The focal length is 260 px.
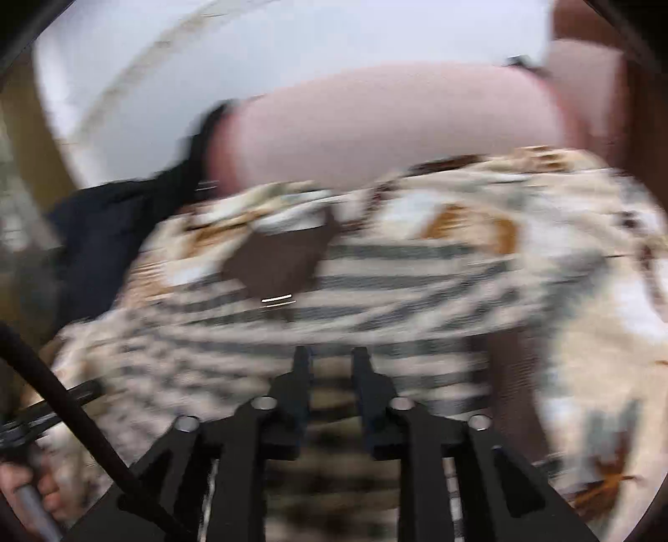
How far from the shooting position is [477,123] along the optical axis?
0.313 meters

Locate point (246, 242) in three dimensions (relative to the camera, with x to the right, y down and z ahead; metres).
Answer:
(-0.101, -0.054, 0.297)

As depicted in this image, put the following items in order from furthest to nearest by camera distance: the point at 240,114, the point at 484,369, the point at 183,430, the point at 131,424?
1. the point at 240,114
2. the point at 131,424
3. the point at 484,369
4. the point at 183,430

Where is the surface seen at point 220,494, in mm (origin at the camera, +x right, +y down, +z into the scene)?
(-26, 49, 41)

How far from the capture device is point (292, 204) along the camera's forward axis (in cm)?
40.6

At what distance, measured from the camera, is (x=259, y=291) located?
25.2 cm

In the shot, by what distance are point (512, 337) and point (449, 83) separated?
1.407 feet

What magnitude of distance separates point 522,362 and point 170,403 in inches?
11.71

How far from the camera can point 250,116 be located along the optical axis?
0.406 meters

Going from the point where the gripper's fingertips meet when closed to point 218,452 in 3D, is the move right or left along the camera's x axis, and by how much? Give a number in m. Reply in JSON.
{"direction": "left", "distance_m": 0.036}

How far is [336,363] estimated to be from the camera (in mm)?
182

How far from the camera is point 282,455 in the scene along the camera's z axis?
0.218 feet

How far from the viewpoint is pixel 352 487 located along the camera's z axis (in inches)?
4.63

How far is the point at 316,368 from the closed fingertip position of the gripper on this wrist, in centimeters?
5.9

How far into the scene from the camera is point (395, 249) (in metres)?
0.219

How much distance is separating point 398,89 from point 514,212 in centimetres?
28.1

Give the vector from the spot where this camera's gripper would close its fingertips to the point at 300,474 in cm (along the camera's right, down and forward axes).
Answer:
(-2.0, 8.3, 0.1)

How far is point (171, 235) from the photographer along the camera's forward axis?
1.342 ft

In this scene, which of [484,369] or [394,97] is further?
[394,97]

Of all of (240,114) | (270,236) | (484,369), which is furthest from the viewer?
(240,114)

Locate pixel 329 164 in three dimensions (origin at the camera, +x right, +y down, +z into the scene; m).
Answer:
(-0.001, -0.211, 0.407)

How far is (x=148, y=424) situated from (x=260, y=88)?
2.490 ft

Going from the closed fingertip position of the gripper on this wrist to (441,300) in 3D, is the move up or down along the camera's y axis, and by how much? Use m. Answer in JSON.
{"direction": "up", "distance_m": 0.025}

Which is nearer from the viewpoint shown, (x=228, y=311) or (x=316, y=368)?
(x=316, y=368)

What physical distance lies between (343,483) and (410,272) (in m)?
0.174

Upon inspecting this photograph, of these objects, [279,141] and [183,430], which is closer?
[183,430]

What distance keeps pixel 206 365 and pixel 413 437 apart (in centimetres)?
20.1
